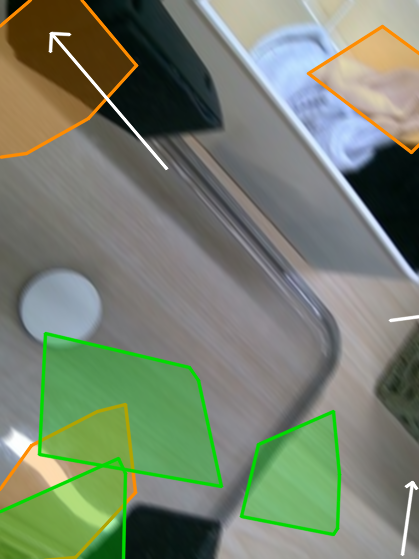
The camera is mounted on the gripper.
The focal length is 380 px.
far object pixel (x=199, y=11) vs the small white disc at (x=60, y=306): small white disc at (x=60, y=306)
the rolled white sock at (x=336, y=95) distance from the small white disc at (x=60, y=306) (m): 0.15
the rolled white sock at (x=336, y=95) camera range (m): 0.16
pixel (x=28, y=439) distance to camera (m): 0.17
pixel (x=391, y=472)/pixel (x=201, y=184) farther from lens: pixel (x=391, y=472)
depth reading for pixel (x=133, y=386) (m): 0.19
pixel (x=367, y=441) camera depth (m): 0.26
